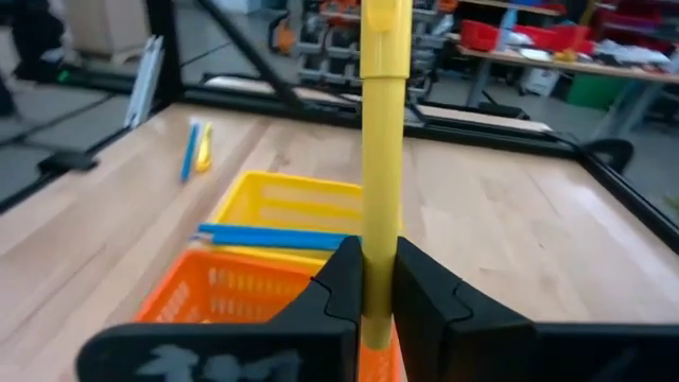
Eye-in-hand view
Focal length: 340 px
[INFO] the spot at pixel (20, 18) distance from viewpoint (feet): 2
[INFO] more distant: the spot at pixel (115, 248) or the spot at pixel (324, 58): spot at pixel (324, 58)
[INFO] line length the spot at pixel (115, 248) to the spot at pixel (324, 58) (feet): 7
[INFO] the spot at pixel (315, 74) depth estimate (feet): 7
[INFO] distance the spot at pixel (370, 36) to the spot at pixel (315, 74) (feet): 7
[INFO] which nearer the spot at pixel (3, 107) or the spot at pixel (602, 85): spot at pixel (3, 107)
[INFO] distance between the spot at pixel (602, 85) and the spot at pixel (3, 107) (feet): 16
